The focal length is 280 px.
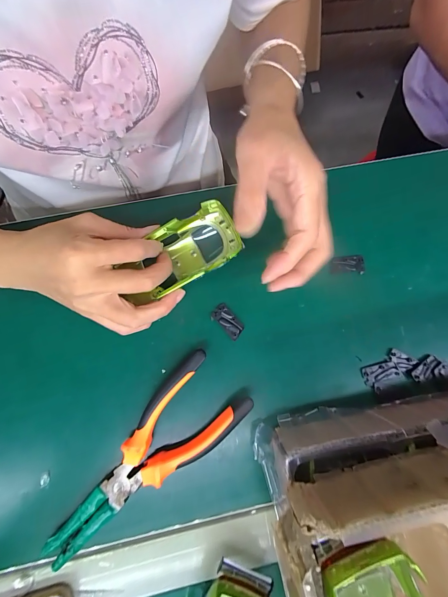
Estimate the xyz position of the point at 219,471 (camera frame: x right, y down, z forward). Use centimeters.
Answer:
(-0.4, 16.3, 26.5)

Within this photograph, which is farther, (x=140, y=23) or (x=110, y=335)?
(x=110, y=335)

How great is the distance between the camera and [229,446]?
27.6cm

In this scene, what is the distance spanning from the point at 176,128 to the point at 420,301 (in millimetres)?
308

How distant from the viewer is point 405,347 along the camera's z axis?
0.27 metres

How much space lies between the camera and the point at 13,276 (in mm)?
231

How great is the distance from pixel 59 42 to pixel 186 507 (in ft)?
1.17

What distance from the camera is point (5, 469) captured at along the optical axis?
24.3 cm

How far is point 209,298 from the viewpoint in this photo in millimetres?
271

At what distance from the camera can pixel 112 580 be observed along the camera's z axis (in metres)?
0.23

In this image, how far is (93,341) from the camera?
264 millimetres

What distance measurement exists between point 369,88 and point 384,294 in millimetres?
1317

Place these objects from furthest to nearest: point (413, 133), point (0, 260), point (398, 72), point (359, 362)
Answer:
point (398, 72), point (413, 133), point (359, 362), point (0, 260)

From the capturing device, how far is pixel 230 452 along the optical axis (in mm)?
273

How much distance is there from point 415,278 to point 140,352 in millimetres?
278

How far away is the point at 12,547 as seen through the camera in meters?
0.23

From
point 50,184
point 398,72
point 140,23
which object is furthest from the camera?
point 398,72

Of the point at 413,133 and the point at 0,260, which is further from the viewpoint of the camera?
the point at 413,133

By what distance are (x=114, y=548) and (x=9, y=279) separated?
23.9 centimetres

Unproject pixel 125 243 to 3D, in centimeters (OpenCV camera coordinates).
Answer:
(-7.6, -4.3, 21.9)

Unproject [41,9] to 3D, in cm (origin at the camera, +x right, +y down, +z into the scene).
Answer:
(-10.3, -16.2, 15.9)

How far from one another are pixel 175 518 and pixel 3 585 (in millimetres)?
140

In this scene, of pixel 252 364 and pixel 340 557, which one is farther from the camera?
pixel 252 364
